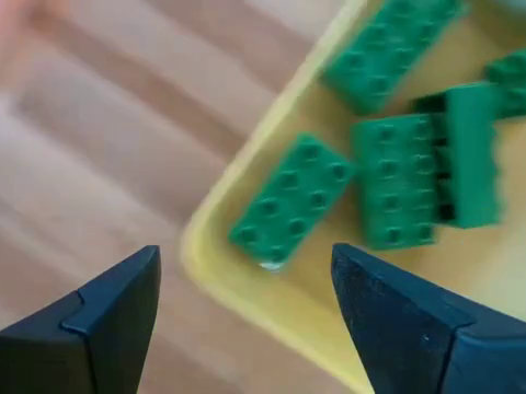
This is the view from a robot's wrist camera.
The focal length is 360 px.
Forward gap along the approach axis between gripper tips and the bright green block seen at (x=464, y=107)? Roughly 64 millimetres.
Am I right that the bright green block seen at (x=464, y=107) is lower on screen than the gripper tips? No.
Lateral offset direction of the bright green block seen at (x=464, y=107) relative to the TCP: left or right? Right.
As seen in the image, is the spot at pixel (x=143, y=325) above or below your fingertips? Below.
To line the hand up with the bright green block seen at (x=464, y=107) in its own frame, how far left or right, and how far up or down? 98 millimetres right / 38 millimetres up.
